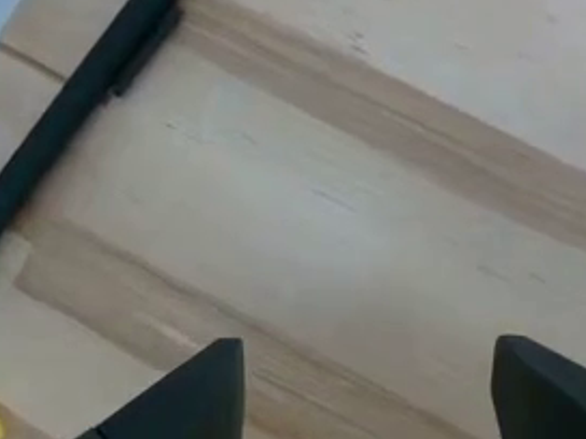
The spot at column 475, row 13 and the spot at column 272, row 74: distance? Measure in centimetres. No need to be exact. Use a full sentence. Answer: Going straight from the spot at column 475, row 13 to the spot at column 272, row 74 covers 6 cm.
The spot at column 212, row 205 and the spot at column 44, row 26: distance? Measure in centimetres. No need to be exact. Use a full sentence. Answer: Going straight from the spot at column 212, row 205 to the spot at column 44, row 26 covers 7 cm.
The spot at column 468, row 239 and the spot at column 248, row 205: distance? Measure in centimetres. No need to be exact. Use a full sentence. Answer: Going straight from the spot at column 468, row 239 to the spot at column 248, row 205 covers 6 cm.
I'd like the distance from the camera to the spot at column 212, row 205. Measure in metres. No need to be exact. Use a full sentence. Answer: Seen from the camera, the spot at column 212, row 205 lies at a depth of 0.19 m.
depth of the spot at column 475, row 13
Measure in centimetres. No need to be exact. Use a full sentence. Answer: The range from the camera to the spot at column 475, row 13 is 19 cm.
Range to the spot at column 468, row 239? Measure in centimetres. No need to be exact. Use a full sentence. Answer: The range from the camera to the spot at column 468, row 239 is 18 cm.
